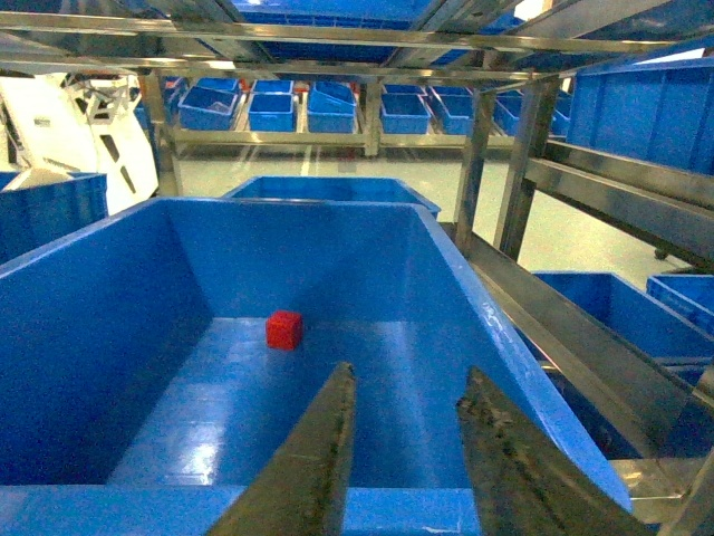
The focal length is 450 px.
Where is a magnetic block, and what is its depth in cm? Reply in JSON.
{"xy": [282, 328], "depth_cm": 54.5}
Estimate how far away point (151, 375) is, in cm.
49.5
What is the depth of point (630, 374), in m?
0.490
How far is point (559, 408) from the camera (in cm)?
18.5
